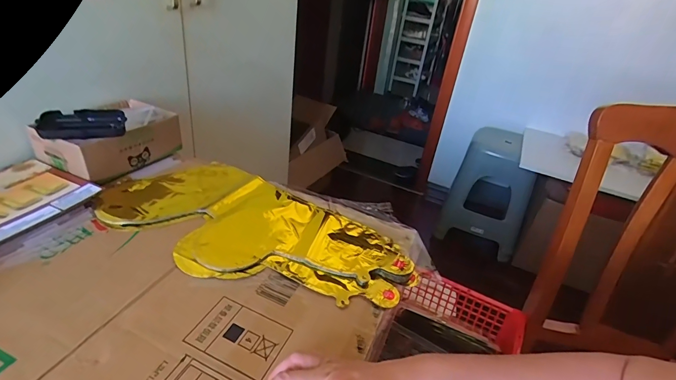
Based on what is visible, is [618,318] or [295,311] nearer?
[295,311]

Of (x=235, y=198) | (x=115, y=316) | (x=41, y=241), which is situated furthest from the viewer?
(x=235, y=198)

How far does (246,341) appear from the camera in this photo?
0.377 metres

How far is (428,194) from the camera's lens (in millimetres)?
2587

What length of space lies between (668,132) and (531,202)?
1.140m

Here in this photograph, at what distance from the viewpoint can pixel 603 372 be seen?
1.053 feet

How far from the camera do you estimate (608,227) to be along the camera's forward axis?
1619 mm

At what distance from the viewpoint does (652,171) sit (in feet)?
6.019

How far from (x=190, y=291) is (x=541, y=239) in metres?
1.833

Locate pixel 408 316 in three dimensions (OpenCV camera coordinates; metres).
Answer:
(0.146, 0.262, 0.763)

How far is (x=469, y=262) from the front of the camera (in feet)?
6.495

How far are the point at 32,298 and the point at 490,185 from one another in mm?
2215

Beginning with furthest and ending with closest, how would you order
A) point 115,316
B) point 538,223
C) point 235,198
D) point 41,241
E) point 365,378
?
1. point 538,223
2. point 235,198
3. point 41,241
4. point 115,316
5. point 365,378

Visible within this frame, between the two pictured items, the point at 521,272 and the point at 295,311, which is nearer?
the point at 295,311

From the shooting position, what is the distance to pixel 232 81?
4.317 ft

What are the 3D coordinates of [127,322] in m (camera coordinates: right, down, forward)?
(-0.214, 0.135, 0.375)

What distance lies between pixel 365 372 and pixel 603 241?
178.7 cm

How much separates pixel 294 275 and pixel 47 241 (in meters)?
0.313

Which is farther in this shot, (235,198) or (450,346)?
(450,346)

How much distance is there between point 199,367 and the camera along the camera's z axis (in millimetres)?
347

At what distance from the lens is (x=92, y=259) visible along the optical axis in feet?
1.427

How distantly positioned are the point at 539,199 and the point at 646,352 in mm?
997

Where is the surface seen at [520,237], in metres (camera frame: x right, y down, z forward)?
(0.923, 0.242, 1.863)
